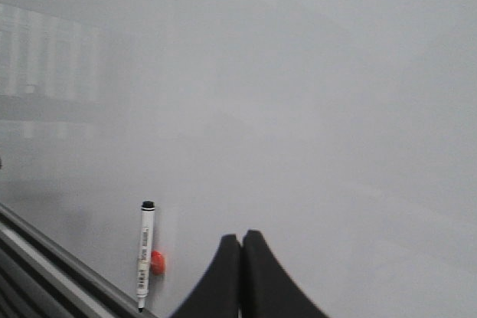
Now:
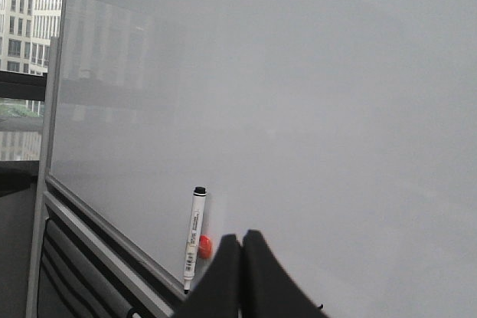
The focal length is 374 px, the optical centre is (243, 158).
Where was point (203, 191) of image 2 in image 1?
[151, 205]
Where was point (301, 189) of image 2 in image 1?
[249, 197]
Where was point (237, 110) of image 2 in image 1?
[184, 121]
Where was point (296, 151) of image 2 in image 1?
[242, 159]
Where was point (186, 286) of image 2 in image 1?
[140, 305]
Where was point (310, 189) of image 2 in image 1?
[257, 197]
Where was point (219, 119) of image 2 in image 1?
[166, 131]
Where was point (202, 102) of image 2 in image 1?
[149, 114]
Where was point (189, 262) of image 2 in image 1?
[141, 279]
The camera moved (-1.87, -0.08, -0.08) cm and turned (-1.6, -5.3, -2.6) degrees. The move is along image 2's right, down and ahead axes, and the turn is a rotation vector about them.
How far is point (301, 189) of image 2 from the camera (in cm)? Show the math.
In image 1: (249, 197)
Lens distortion: small
With the camera's turn undone = (249, 197) rotated by (1.6, 5.3, 2.6) degrees = (282, 188)
Shift in x = 282 - 301 = -19 px
Pixels from centre = 282 - 243 = 39 px
Depth = (focal length · move right - pixels from centre · move ahead) / shift = (374 · (-1.87) - 39 · (-0.08)) / (-19) = (-699.38 - (-3.12)) / (-19) = -696.26 / (-19) = 36.6 cm
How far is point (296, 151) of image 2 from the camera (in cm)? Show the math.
In image 1: (242, 159)
Lens distortion: small
With the camera's turn undone = (242, 159) rotated by (1.6, 5.3, 2.6) degrees = (277, 149)
Shift in x = 277 - 296 = -19 px
Pixels from centre = 277 - 243 = 34 px
Depth = (focal length · move right - pixels from centre · move ahead) / shift = (374 · (-1.87) - 34 · (-0.08)) / (-19) = (-699.38 - (-2.72)) / (-19) = -696.66 / (-19) = 36.7 cm
